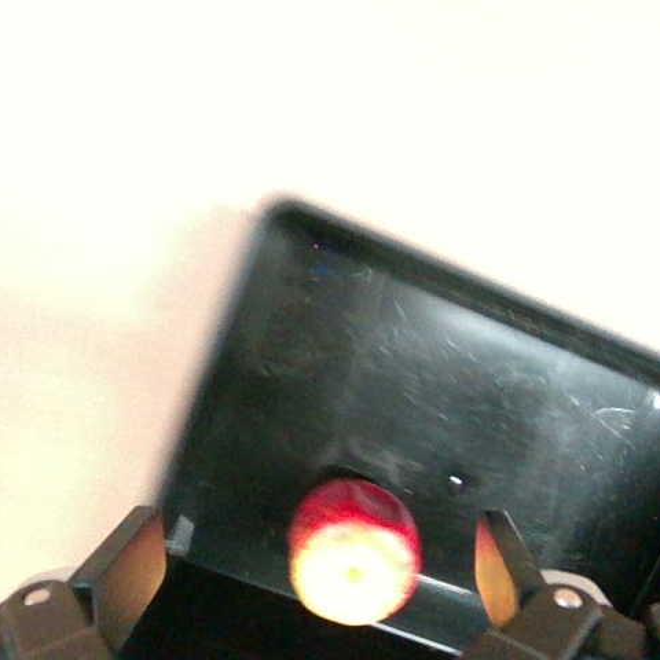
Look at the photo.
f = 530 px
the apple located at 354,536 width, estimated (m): 0.071
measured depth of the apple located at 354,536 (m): 0.275
